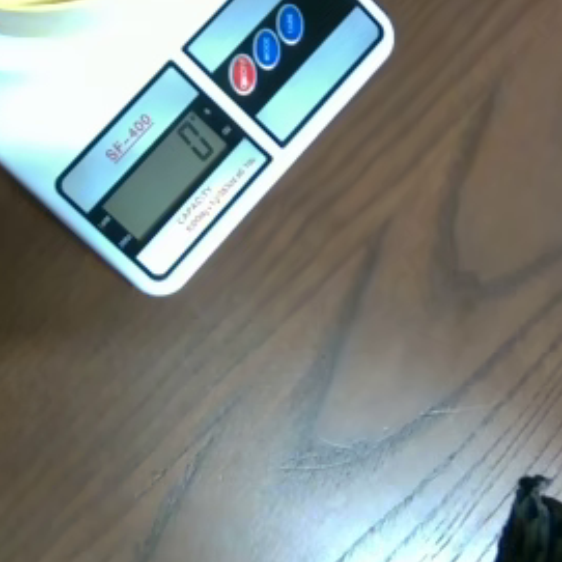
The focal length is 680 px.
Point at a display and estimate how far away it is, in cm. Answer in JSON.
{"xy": [191, 148], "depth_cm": 26.3}
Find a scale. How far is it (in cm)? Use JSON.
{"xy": [146, 115], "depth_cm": 26.0}
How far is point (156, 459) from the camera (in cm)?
26.9
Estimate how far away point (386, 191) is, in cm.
28.7
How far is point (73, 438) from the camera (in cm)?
26.7
